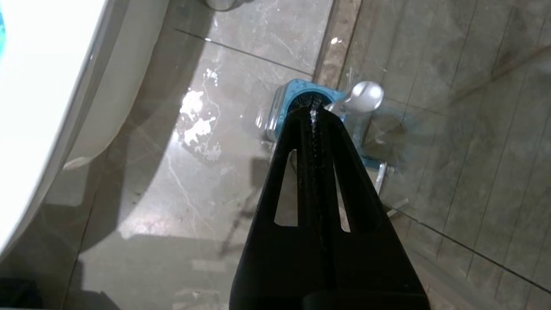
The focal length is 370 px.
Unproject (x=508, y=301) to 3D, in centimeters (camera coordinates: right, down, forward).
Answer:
(51.8, 32.6, 81.6)

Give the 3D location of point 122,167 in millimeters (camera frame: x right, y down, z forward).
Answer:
(-293, 23, 695)

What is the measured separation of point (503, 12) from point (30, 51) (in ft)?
2.83

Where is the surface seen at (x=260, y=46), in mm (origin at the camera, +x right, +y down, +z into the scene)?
(-29, -215, 708)

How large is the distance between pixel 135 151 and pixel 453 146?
2.121 feet

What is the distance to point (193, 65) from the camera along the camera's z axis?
0.69 m

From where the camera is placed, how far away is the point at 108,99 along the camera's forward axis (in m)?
0.56

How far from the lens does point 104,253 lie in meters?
0.71

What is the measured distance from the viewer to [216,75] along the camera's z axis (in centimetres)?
70.1

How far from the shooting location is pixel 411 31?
2.402 feet

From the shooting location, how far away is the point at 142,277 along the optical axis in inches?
28.87

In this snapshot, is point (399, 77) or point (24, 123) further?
point (399, 77)

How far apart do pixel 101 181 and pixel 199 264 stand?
0.25 metres

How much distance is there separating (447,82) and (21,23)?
0.74 metres

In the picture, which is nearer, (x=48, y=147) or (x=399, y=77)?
(x=48, y=147)

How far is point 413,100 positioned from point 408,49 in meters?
0.10

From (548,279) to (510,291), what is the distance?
0.323ft

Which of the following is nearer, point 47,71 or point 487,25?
point 47,71

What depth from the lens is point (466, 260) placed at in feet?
2.62

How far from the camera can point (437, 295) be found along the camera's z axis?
31.04 inches

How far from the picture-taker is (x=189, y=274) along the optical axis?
0.73m
